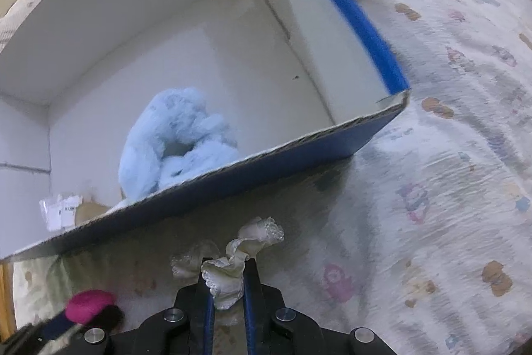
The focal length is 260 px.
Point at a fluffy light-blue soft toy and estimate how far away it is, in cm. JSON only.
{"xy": [172, 138], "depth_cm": 16.7}
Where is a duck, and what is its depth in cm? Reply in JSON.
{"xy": [90, 305], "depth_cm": 18.1}
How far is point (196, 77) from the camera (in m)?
0.21
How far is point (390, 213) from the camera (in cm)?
13.6
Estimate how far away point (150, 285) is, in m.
0.20
